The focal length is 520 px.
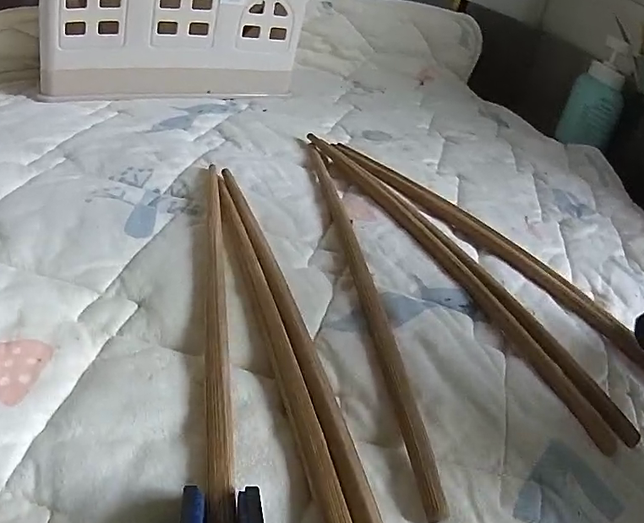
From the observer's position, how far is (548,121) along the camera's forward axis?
0.67m

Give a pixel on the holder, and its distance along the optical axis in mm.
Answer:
(163,2), 310 mm

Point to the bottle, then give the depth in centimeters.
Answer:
(588, 100), 55.1 centimeters

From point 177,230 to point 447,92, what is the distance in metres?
0.45

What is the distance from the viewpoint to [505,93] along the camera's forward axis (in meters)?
0.69

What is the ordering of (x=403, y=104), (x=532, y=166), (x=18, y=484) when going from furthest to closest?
(x=403, y=104) → (x=532, y=166) → (x=18, y=484)

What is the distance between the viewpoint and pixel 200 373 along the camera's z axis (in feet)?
0.50

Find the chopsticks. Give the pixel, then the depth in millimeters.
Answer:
(219,364), 153 millimeters

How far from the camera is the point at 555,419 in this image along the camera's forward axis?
0.588ft

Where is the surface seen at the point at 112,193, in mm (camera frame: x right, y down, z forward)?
(-94, -34, 225)

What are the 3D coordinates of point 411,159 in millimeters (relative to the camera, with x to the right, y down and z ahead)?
(62, -71, 349)

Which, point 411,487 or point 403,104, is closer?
point 411,487

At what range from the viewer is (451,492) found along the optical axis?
0.14 m

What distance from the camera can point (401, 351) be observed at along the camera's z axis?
7.28 inches

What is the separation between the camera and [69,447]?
4.67 inches

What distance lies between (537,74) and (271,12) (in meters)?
0.50

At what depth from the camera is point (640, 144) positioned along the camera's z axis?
0.53m

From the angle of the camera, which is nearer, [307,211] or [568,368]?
[568,368]

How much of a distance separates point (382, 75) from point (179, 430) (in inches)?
18.76

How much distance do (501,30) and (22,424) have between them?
694mm
